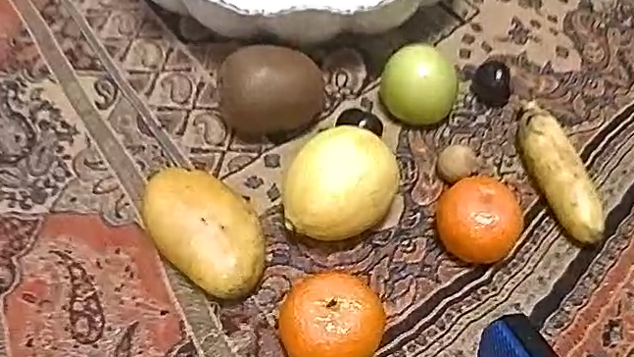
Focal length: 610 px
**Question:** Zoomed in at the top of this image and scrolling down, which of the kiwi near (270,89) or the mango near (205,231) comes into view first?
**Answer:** the kiwi

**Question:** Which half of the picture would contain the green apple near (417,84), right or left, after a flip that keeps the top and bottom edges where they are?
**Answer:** left

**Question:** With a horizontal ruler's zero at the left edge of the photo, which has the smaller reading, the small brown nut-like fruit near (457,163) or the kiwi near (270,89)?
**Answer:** the kiwi

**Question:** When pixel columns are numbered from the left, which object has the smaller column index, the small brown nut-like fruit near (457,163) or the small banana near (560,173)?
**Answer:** the small brown nut-like fruit

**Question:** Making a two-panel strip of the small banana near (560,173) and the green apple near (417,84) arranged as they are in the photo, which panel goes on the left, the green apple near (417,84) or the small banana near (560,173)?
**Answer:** the green apple

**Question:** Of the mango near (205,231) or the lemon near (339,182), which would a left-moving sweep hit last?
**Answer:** the mango

